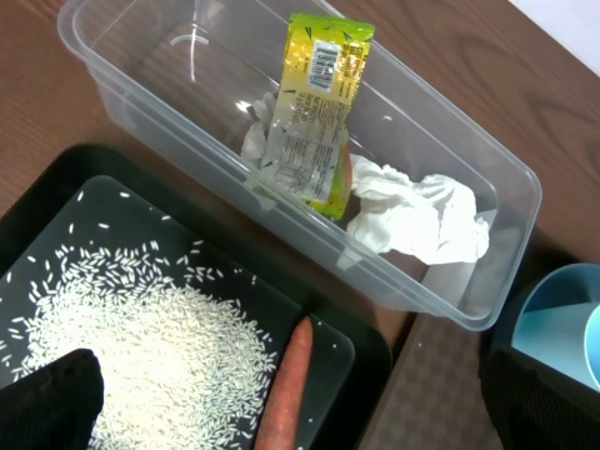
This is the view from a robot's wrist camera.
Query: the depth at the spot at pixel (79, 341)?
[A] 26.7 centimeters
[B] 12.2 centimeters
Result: A
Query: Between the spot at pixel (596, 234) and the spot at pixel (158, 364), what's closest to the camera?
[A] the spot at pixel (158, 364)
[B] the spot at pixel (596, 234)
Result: A
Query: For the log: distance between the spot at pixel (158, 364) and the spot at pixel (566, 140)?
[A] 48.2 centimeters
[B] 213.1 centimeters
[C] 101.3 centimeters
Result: A
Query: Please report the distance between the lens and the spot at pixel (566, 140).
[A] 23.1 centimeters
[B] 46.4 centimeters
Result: B
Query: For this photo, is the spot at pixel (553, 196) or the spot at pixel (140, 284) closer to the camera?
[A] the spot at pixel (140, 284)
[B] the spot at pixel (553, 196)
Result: A
